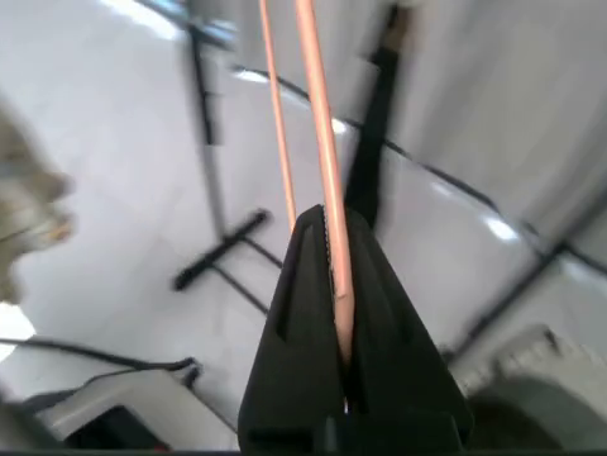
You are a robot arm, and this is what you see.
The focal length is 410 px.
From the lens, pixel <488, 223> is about 150 cm away.
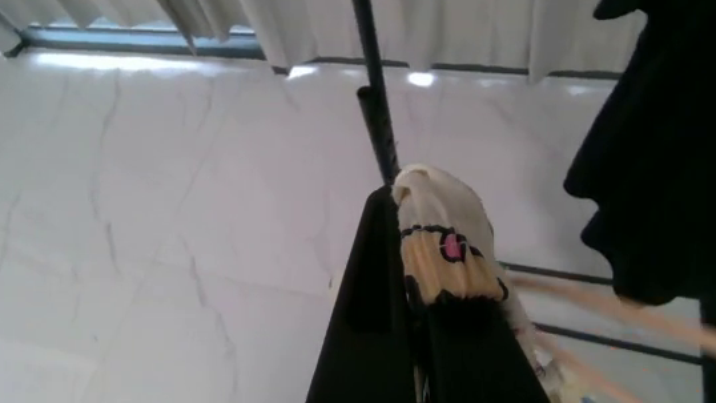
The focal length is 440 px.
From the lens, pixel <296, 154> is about 151 cm away.
